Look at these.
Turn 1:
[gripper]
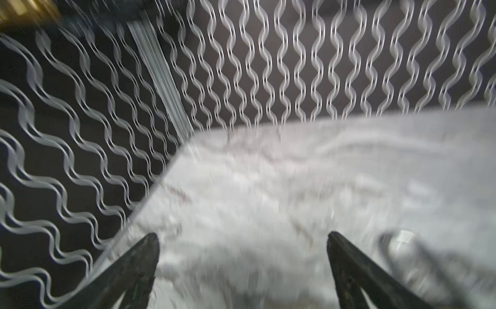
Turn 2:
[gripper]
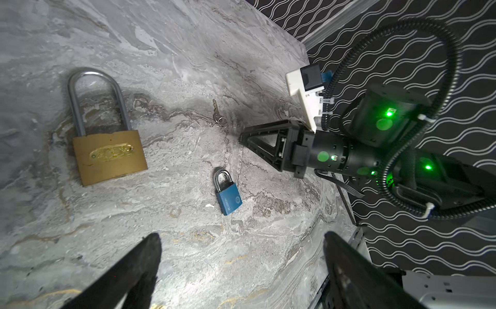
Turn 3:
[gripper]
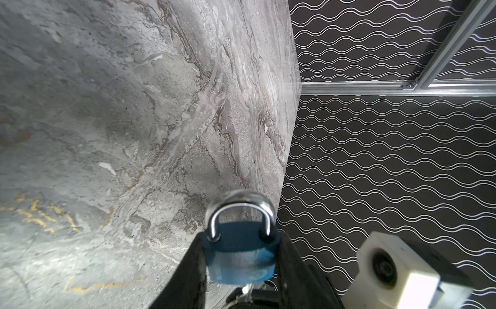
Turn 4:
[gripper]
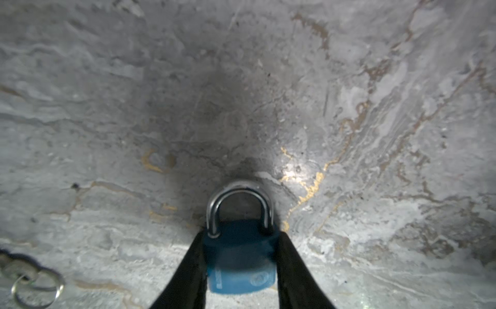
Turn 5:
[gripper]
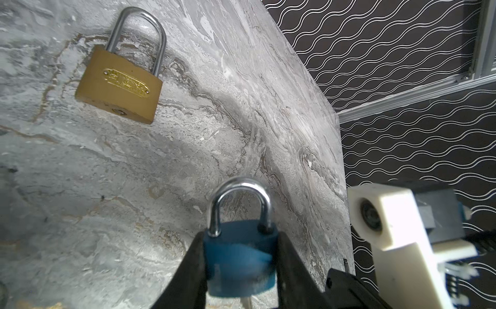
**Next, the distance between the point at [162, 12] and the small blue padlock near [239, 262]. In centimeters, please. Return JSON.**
{"value_cm": 26.1}

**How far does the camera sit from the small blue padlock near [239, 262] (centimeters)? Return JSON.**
{"value_cm": 7.8}

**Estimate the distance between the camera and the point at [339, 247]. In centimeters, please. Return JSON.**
{"value_cm": 47.5}

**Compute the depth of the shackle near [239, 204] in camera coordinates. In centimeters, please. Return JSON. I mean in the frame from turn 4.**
{"value_cm": 8.9}

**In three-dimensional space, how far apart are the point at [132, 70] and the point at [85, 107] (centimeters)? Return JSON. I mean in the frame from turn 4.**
{"value_cm": 2.4}

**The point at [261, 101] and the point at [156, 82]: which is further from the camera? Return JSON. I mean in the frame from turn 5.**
{"value": "point at [261, 101]"}

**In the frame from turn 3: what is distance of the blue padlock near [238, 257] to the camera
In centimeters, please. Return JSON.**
{"value_cm": 7.7}

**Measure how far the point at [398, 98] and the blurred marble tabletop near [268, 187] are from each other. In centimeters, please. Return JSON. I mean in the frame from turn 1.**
{"value_cm": 40.7}

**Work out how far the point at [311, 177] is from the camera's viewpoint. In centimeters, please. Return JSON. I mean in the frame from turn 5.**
{"value_cm": 43.2}

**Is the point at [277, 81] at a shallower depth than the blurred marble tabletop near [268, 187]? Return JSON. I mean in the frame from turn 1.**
{"value": false}

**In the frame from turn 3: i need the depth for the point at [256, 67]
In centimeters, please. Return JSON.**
{"value_cm": 32.9}

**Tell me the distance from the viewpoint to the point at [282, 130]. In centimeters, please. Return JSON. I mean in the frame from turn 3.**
{"value_cm": 53.9}

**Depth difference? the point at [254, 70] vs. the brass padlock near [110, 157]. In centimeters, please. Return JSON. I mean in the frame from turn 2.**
{"value_cm": 24.9}

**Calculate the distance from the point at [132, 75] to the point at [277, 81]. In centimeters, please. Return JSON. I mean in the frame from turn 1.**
{"value_cm": 36.4}

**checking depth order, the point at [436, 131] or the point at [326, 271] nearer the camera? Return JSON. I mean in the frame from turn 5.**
{"value": "point at [326, 271]"}

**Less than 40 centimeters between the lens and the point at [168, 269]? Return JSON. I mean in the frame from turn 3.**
{"value": true}

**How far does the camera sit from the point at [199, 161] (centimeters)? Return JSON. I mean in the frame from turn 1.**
{"value_cm": 41.5}

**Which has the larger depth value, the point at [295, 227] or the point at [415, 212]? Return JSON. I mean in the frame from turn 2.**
{"value": "point at [295, 227]"}

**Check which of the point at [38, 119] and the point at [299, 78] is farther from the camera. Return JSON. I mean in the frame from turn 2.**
{"value": "point at [299, 78]"}

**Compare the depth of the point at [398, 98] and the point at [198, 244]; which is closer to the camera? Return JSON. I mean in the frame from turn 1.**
{"value": "point at [198, 244]"}

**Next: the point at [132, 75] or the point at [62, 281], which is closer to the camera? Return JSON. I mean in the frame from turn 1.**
{"value": "point at [62, 281]"}

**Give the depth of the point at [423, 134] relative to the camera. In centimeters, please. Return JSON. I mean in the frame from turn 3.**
{"value_cm": 56.6}

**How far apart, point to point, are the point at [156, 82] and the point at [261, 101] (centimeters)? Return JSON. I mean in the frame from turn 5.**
{"value_cm": 20.1}

